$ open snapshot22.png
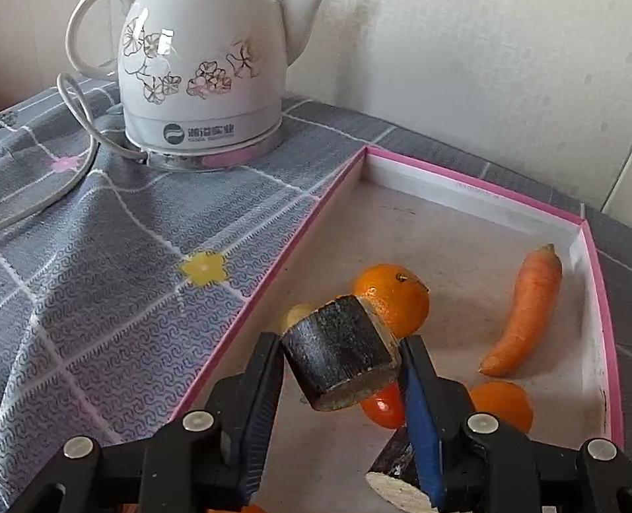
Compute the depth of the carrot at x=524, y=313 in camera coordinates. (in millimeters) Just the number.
204
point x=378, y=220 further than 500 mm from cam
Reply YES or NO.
NO
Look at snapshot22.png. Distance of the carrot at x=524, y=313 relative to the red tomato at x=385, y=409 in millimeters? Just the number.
101
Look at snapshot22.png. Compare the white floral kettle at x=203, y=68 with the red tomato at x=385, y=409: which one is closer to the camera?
red tomato
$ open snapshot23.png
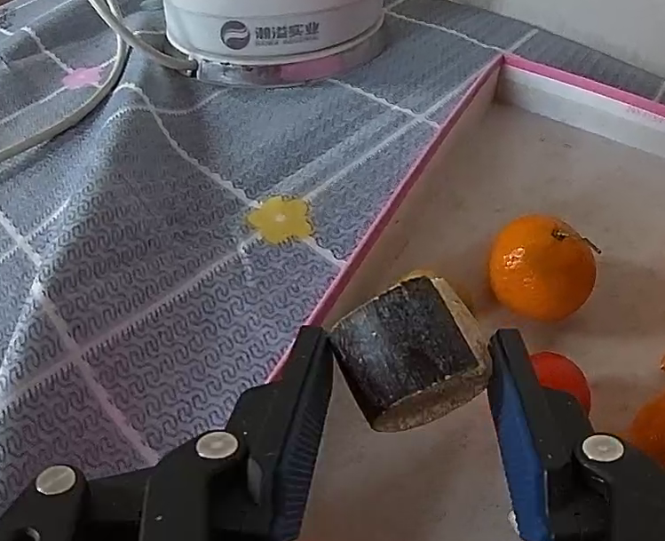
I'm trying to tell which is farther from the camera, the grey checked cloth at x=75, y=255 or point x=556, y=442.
grey checked cloth at x=75, y=255
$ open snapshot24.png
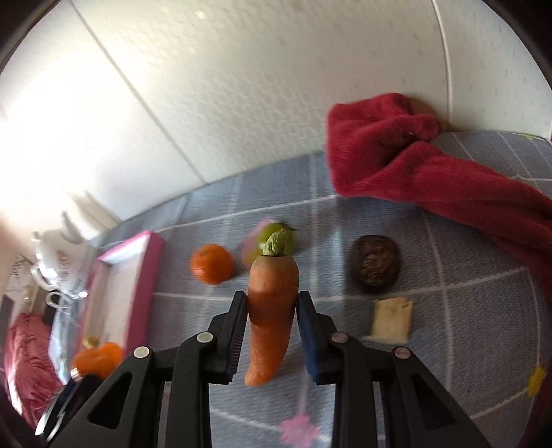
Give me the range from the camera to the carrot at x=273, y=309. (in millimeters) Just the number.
108
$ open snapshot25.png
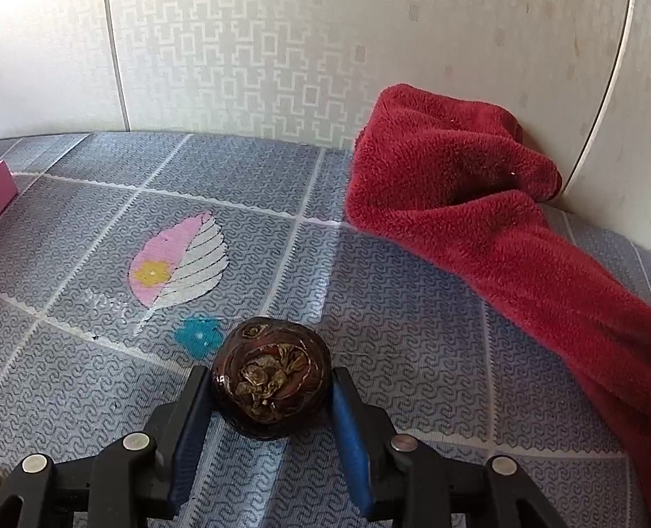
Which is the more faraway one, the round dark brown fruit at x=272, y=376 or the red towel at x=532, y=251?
red towel
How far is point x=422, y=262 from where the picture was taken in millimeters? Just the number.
181
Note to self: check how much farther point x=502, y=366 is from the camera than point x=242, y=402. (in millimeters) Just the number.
44
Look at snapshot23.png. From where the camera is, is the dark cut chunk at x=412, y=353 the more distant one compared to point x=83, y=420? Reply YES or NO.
NO
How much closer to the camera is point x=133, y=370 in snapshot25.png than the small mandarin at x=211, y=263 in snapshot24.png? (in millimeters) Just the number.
64
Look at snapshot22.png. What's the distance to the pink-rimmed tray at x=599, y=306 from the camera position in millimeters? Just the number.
201
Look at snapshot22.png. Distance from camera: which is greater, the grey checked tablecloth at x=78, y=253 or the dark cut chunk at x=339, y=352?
grey checked tablecloth
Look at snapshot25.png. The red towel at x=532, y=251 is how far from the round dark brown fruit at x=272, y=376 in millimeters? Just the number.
122
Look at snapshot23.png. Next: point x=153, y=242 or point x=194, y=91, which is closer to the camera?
point x=153, y=242
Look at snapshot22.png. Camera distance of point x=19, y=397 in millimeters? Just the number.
134
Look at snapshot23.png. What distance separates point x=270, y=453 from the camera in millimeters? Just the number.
81
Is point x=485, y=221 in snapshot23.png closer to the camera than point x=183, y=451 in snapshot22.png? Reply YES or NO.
NO
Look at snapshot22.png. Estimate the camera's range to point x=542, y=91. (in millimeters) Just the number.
315
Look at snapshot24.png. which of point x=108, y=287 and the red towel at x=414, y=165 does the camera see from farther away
point x=108, y=287
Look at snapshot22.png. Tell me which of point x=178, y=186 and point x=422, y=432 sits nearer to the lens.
point x=422, y=432
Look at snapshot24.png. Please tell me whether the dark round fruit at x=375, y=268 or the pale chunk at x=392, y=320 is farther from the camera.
dark round fruit
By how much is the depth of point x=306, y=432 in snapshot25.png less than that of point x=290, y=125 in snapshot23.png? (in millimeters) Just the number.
163
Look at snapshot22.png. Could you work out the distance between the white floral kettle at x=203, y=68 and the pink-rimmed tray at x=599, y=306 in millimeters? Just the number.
308
